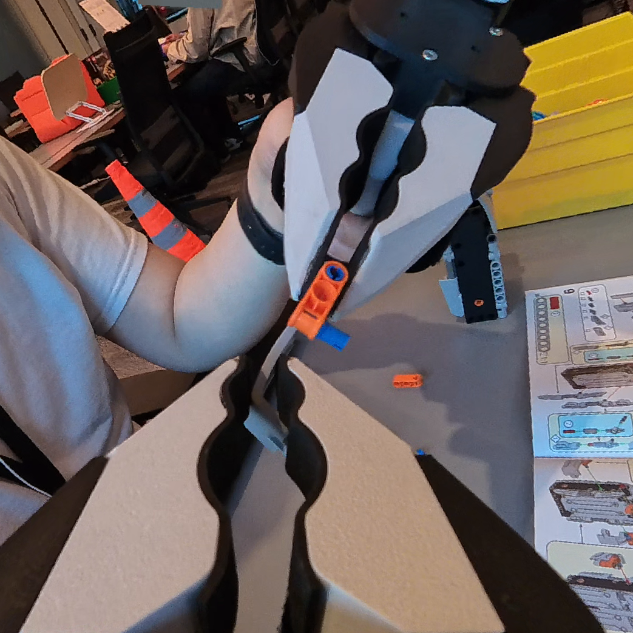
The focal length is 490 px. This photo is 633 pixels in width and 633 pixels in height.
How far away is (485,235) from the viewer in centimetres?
39.8

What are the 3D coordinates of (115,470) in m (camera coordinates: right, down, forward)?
(-0.038, 0.030, 0.084)

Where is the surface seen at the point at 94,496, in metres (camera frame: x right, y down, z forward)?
(-0.039, 0.032, 0.078)

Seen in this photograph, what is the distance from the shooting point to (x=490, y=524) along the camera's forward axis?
0.078 m

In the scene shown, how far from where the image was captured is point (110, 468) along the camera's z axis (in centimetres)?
8.5

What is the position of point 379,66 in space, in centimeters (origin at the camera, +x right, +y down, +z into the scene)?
(2.0, -8.6, 20.3)

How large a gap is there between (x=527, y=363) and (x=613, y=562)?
166 millimetres

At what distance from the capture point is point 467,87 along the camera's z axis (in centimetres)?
20.4

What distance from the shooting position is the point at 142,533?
0.071 m

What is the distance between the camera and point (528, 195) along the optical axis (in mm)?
517

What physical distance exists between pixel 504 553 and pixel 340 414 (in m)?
0.043

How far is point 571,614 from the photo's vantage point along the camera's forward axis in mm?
64

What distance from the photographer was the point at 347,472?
8.8 centimetres

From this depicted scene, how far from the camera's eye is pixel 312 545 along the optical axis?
0.071 meters
